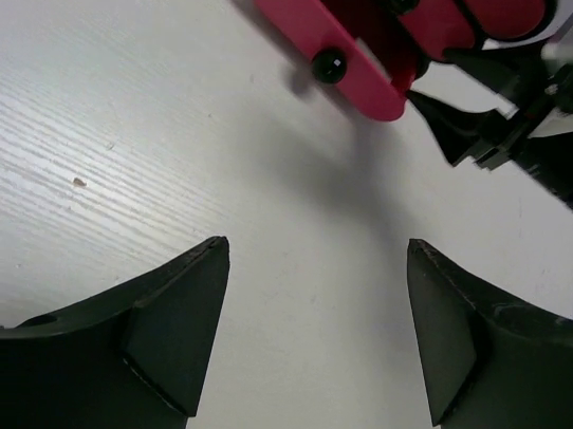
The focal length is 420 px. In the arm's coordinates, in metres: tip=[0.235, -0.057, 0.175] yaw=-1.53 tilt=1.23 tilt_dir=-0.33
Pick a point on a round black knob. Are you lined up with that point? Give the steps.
Round black knob: at (330, 63)
Spot straight below the gripper: (140, 259)
Error right in the picture ≈ 0.121 m
Error up in the picture ≈ 0.161 m
Picture right, in the arm's axes = (cos(yaw), sin(yaw)) = (cos(-1.53), sin(-1.53)) = (0.041, -0.999)
Picture up, in the arm's axes = (-sin(yaw), cos(yaw)) = (0.999, 0.041)
Move = error right · picture right + error up · picture up = 0.121 · (0.041, -0.999) + 0.161 · (0.999, 0.041) = (0.166, -0.114) m
Target = tip + move = (0.235, -0.057) + (0.166, -0.114) = (0.401, -0.171) m
Length of the move = √(0.166² + (-0.114)²) = 0.201 m
Lined up (within 0.02 m)? 0.201 ≥ 0.02, so no
